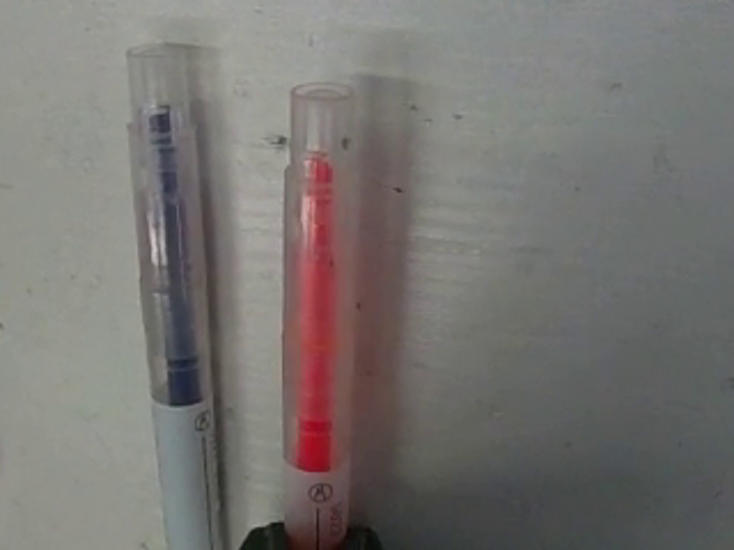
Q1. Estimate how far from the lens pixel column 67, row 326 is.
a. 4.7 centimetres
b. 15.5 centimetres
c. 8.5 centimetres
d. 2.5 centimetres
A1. b

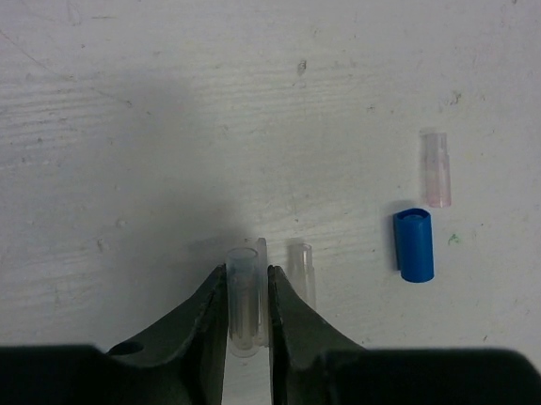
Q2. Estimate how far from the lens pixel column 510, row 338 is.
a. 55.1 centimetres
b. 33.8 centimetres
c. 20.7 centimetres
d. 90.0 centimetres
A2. c

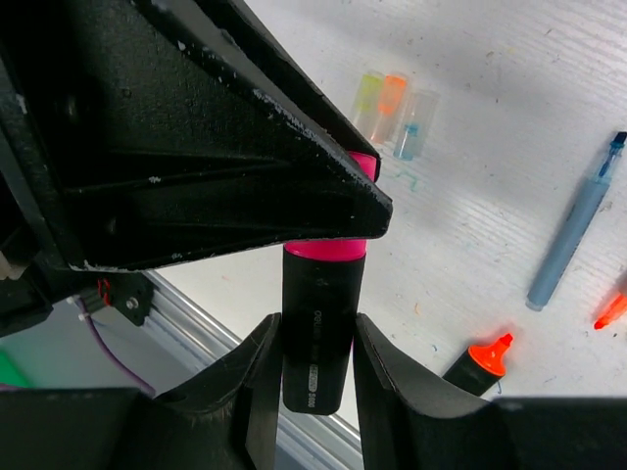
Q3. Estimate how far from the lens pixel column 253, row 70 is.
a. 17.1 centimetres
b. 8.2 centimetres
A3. b

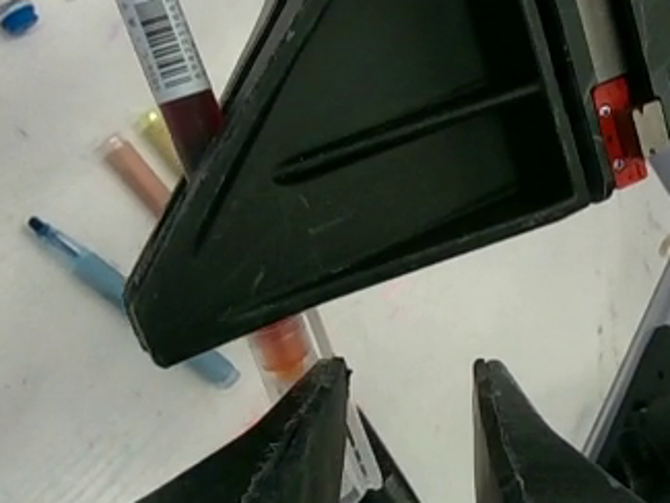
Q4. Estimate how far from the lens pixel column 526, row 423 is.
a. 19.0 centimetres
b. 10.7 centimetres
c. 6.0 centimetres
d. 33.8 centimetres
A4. b

